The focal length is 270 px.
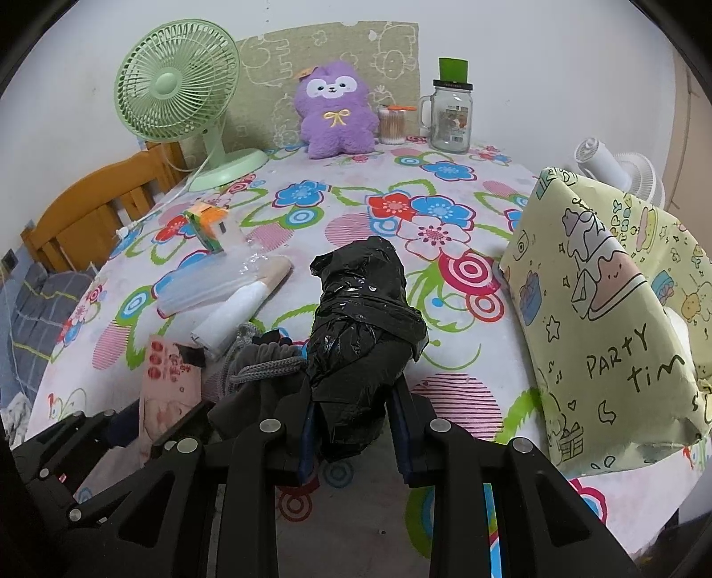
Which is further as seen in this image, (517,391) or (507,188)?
(507,188)

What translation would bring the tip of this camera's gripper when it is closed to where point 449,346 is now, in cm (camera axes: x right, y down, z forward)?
(5.8, -1.0, 3.4)

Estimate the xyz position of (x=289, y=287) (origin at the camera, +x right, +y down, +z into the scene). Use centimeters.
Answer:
(-5.1, -1.3, 21.0)

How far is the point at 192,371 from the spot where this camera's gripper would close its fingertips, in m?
0.109

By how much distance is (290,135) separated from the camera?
51.4 centimetres

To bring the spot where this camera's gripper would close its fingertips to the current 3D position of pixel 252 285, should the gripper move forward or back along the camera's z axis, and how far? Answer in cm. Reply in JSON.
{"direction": "forward", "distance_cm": 6.5}

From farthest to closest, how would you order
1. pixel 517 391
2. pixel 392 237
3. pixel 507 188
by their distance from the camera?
pixel 507 188 → pixel 392 237 → pixel 517 391

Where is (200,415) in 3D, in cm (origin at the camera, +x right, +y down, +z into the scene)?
(-8.3, 6.0, 12.4)

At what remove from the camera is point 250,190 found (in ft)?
1.183

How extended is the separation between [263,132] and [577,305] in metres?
0.635

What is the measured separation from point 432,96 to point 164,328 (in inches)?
20.79

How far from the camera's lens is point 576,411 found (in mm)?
86

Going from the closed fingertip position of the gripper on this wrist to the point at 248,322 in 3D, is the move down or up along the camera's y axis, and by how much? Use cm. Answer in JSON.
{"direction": "up", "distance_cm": 2.5}

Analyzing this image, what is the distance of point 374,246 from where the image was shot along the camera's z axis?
132 mm

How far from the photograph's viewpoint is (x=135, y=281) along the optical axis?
0.800 ft

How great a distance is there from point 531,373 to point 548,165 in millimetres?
733

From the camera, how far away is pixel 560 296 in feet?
0.357

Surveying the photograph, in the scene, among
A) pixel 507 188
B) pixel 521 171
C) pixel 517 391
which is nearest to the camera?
pixel 517 391

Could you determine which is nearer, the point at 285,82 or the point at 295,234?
the point at 295,234

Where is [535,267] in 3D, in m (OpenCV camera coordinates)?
(0.108, -0.022, 0.136)

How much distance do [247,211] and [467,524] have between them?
0.353 metres

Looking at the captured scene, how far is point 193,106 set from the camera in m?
0.272

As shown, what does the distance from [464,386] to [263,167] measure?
0.474 m

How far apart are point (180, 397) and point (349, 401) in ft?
0.369

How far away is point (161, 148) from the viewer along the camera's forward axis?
1.417 feet

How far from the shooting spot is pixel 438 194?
30.3 cm
